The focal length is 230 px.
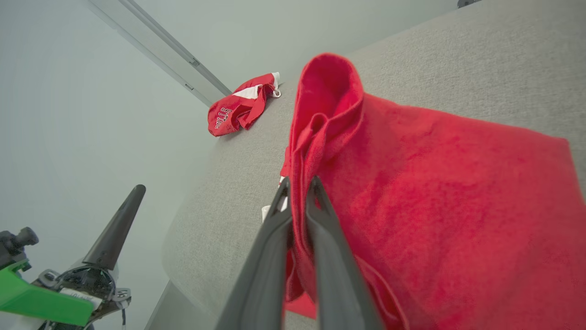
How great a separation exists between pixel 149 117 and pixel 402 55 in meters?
0.85

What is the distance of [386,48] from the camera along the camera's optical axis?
0.34 meters

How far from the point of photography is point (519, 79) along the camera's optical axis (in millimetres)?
182

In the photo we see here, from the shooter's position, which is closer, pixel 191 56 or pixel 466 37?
pixel 466 37

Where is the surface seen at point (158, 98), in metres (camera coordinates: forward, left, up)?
(0.842, 0.506, 0.252)

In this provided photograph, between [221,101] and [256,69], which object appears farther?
[256,69]

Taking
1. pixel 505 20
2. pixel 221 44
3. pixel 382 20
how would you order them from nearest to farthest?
1. pixel 505 20
2. pixel 382 20
3. pixel 221 44

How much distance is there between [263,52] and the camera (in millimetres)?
774

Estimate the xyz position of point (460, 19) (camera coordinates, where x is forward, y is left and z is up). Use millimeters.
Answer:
(271, -211, 182)

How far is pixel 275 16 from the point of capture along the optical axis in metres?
0.64

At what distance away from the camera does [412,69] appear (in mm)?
271

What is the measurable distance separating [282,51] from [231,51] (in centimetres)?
21.7

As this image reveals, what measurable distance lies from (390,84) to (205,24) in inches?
29.31

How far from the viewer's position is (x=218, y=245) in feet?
1.12

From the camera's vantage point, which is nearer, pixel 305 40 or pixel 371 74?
pixel 371 74

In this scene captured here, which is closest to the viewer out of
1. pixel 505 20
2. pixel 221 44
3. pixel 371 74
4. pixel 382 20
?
pixel 505 20

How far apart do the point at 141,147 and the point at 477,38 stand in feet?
3.06

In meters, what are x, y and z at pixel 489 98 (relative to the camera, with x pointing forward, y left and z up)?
(0.190, -0.172, 0.058)

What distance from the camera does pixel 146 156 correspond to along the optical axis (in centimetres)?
80.4

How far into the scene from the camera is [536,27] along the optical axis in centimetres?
19.7

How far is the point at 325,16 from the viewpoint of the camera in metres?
0.59

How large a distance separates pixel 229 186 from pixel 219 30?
2.065 feet

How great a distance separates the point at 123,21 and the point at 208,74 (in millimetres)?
332
